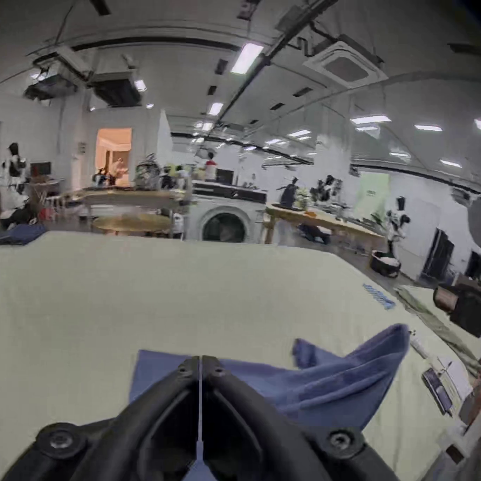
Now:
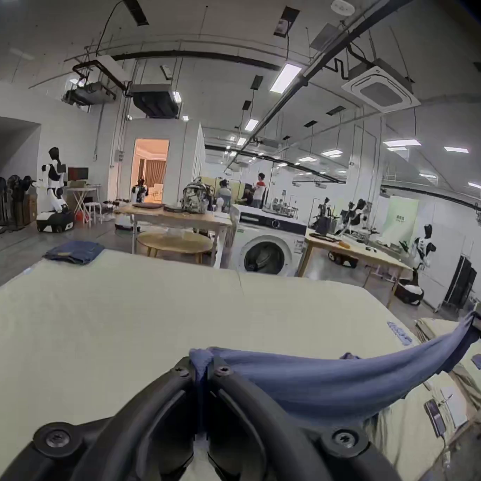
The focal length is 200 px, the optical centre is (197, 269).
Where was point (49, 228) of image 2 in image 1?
[13, 226]
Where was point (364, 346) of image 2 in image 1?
[338, 309]
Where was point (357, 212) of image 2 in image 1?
[326, 188]
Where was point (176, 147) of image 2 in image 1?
[139, 135]
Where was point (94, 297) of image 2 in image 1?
[24, 272]
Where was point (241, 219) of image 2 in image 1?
[195, 190]
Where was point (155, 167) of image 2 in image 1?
[121, 158]
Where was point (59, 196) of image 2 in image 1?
[20, 192]
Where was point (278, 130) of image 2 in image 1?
[244, 114]
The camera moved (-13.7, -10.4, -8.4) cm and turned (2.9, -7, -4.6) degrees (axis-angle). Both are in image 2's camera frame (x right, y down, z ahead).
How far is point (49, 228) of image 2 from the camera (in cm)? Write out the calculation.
In image 1: (13, 226)
Lens distortion: too large to triangulate
Depth by eye: about 284.8 cm
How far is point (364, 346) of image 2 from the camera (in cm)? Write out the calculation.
In image 1: (338, 309)
Lens distortion: too large to triangulate
Depth by eye: about 56.3 cm
